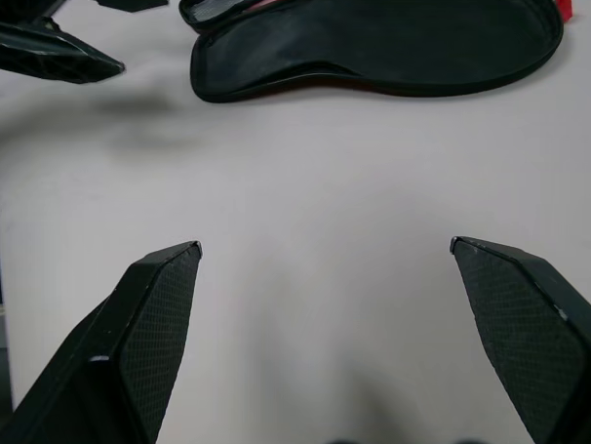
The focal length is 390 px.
### Depth of point (110, 176) from the viewer? Measure in centimeters.
23.7

### Find the depth of point (357, 372). Measure in centimeters.
14.5

### How far from the camera would you say point (392, 418) is? Measure in centimeters.
13.3

### Range to point (316, 288)? Measure in centimeters.
16.6

### What depth does the camera see point (332, 346) at? Measure in centimeters.
15.2

### What distance separates point (305, 359) from the camera? Measure in centimeters.
14.9

